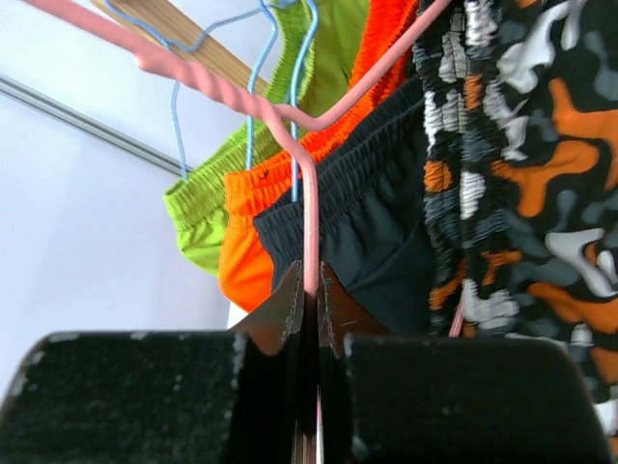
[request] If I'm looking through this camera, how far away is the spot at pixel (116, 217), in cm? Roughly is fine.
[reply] Depth: 89 cm.
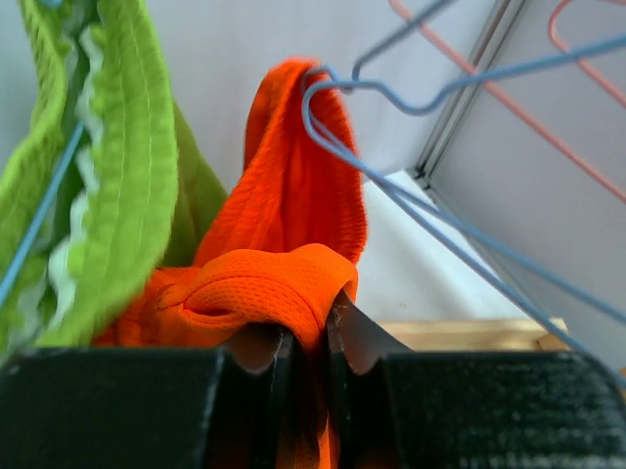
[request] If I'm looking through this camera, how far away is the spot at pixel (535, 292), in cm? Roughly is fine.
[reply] Depth: 61 cm.
